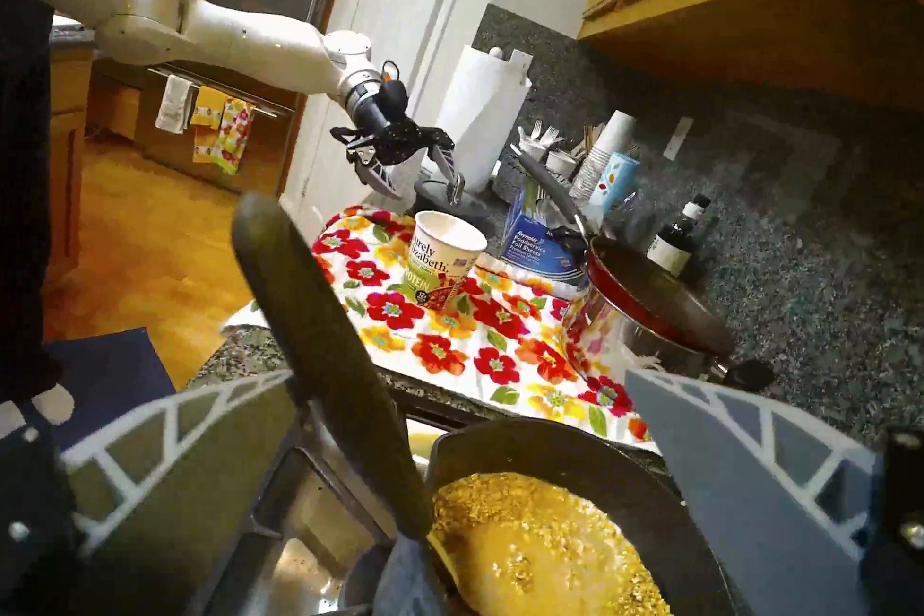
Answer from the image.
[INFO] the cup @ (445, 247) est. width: 7 centimetres
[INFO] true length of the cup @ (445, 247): 12 centimetres
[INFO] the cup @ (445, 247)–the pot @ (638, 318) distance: 22 centimetres
